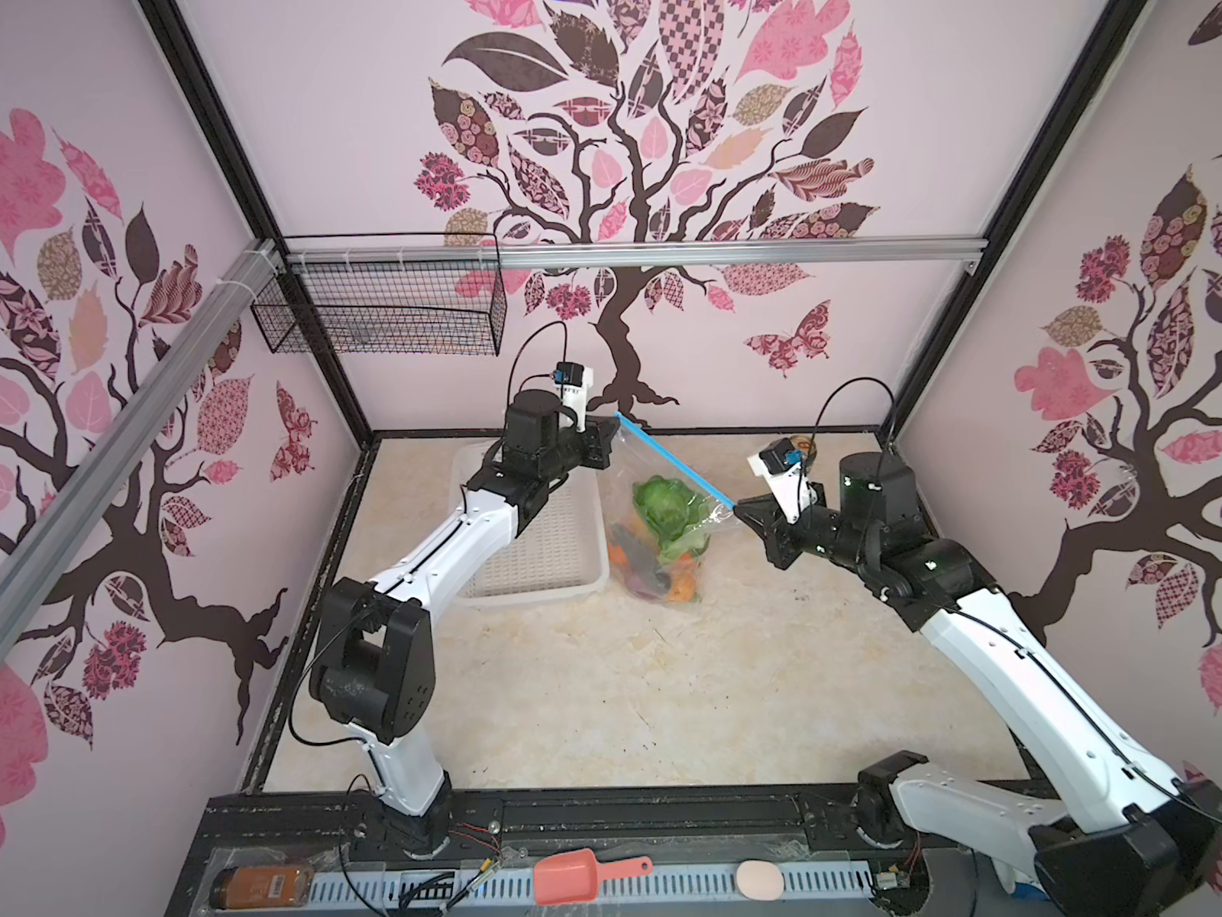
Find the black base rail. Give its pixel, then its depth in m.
(830, 827), 0.748 m
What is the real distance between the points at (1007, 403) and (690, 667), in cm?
66.0
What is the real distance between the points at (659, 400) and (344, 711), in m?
0.90
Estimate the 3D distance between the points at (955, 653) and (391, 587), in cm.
50.5
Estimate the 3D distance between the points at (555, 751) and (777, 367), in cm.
85.5
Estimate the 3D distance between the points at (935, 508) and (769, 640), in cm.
50.6
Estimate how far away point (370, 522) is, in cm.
109.8
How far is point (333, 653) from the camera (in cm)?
48.2
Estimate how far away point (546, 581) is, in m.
1.00
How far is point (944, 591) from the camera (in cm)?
49.4
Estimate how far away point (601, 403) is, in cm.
123.4
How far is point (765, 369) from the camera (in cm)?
117.4
